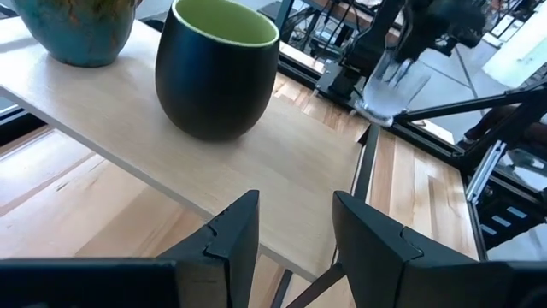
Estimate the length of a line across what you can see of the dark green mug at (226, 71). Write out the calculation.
True size ~ 9.7 cm
Edge pixels: (156, 57), (274, 82)
Apparent size = sqrt((274 - 156)**2 + (82 - 57)**2) = 121 px
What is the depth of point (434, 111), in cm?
64.4
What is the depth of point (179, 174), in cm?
23.3
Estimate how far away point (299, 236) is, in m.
0.23
